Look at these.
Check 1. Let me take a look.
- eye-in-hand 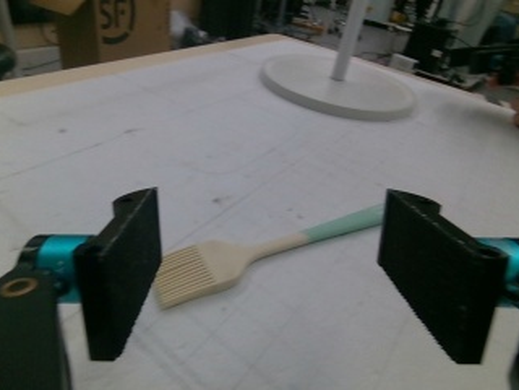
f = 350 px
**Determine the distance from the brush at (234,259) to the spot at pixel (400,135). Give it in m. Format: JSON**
{"value_m": 0.277}

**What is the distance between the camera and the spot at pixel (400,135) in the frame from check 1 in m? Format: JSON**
{"value_m": 0.394}

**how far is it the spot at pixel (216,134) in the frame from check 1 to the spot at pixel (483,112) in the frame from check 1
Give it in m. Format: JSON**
{"value_m": 0.401}

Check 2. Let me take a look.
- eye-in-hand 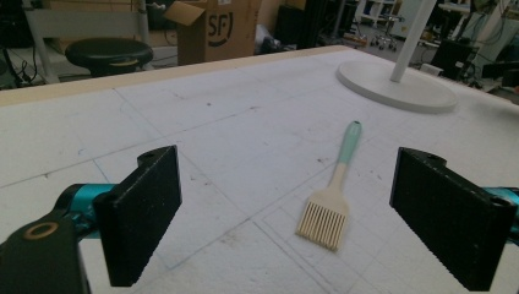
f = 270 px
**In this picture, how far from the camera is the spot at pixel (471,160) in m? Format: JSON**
{"value_m": 0.307}

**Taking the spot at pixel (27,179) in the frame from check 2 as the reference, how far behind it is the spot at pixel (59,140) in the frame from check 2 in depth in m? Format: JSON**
{"value_m": 0.041}

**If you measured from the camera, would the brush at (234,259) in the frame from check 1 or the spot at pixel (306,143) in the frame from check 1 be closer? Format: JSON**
{"value": "brush at (234,259) in the frame from check 1"}

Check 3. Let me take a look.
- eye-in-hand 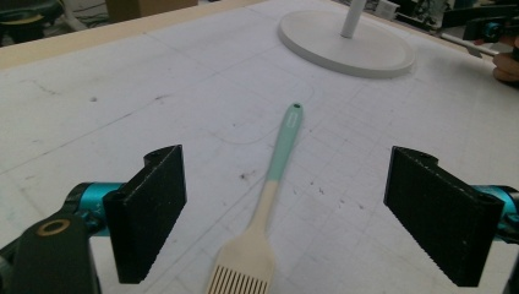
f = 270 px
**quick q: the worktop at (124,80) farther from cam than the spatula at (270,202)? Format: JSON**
{"value": true}

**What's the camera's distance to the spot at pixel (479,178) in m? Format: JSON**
{"value_m": 0.236}

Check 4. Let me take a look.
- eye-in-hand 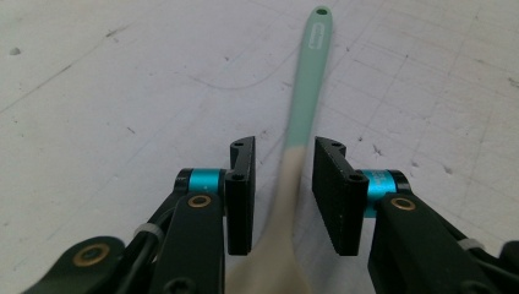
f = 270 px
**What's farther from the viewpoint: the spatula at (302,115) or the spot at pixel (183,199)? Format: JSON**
{"value": "spatula at (302,115)"}

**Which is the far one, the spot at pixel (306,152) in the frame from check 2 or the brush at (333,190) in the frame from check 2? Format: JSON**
{"value": "spot at pixel (306,152) in the frame from check 2"}

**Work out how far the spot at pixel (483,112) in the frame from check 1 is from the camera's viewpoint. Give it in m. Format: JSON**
{"value_m": 0.509}

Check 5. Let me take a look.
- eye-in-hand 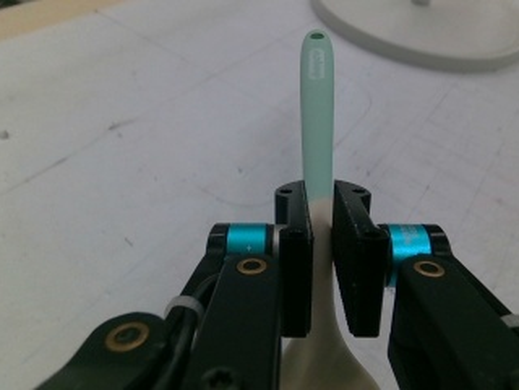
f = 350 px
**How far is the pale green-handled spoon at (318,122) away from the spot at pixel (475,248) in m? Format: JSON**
{"value_m": 0.109}

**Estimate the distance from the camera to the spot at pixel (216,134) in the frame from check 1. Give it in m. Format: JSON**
{"value_m": 0.328}

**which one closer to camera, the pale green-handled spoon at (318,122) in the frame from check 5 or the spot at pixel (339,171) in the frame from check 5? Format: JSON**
{"value": "pale green-handled spoon at (318,122) in the frame from check 5"}

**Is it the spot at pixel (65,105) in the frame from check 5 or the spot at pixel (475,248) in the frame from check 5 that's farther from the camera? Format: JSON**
{"value": "spot at pixel (65,105) in the frame from check 5"}

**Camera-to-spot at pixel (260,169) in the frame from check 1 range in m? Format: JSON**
{"value_m": 0.290}

